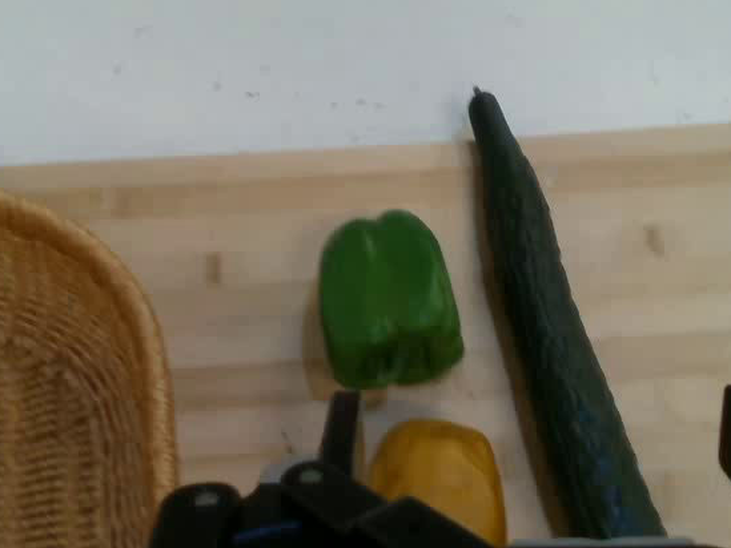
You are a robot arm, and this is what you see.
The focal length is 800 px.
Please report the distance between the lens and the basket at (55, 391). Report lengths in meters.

0.410 meters

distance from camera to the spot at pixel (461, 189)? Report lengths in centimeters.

48.0 centimeters

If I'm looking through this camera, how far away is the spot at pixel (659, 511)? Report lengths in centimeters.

38.7 centimeters

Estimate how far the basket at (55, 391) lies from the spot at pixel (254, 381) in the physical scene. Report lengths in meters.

0.098 meters

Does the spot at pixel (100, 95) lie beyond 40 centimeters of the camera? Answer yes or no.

yes

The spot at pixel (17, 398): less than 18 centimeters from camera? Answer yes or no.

no

